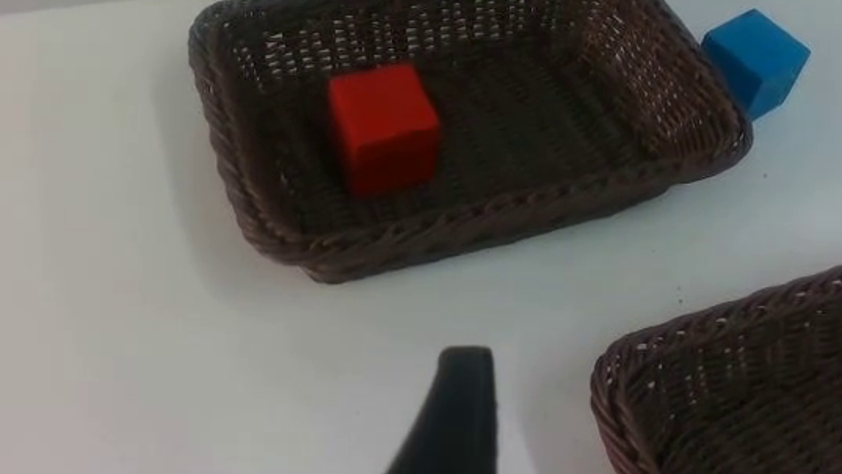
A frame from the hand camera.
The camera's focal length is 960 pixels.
Query: For a two-finger grasp, how wide is the red cube at column 384, row 121? Give it in centimetres.
Result: roughly 5.7 centimeters
Query: Along the viewing direction, how far away is the blue cube at column 761, row 60? Give it in centimetres.
Result: Roughly 61.3 centimeters from the viewpoint.
Query: Can you estimate how far the blue cube at column 761, row 60 is from the red cube at column 384, row 121? Give it in centimetres.
Result: Estimated: 25.5 centimeters.
